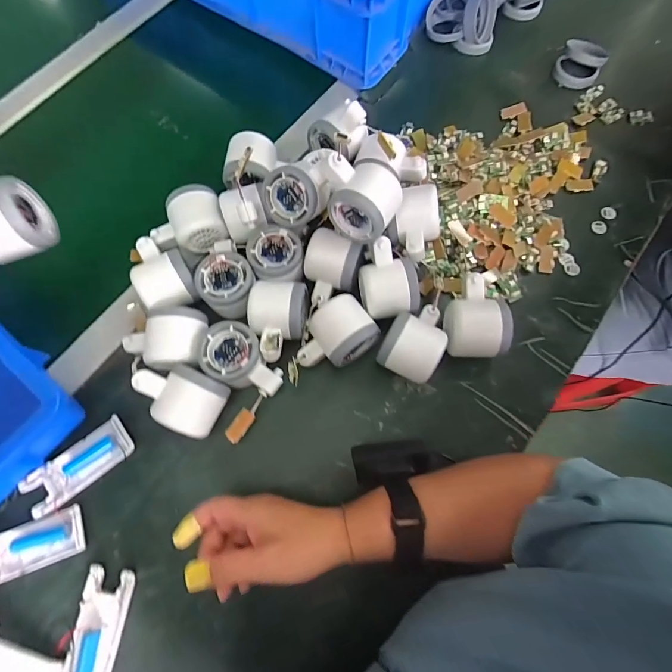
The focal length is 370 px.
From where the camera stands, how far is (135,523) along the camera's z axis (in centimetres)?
36.2

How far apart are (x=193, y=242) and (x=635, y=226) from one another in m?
0.517

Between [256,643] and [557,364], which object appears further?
[557,364]

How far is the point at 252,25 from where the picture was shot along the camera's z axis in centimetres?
53.6

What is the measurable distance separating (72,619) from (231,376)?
25.6cm

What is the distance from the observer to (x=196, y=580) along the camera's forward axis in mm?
273

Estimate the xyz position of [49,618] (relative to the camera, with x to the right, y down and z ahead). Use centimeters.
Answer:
(-26.1, 25.7, 34.1)

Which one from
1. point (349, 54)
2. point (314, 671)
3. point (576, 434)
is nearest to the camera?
point (314, 671)

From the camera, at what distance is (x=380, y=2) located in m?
0.409

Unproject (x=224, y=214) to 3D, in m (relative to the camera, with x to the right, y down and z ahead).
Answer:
(-0.123, -0.135, 0.415)

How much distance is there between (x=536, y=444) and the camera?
1343 millimetres

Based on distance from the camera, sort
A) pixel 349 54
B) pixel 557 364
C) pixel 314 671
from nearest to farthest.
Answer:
1. pixel 314 671
2. pixel 557 364
3. pixel 349 54

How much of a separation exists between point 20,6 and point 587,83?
1.021m

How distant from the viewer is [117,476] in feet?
1.220

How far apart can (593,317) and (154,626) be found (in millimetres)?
536

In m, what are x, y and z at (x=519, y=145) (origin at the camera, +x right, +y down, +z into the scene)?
(0.232, -0.241, 0.471)

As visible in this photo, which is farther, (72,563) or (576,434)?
(576,434)

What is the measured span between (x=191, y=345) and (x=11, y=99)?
486mm

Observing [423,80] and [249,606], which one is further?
[423,80]

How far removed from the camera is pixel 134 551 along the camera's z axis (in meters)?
0.354

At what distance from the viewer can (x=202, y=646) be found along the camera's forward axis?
12.95 inches

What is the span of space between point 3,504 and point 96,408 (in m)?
0.117

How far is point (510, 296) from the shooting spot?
1.374ft
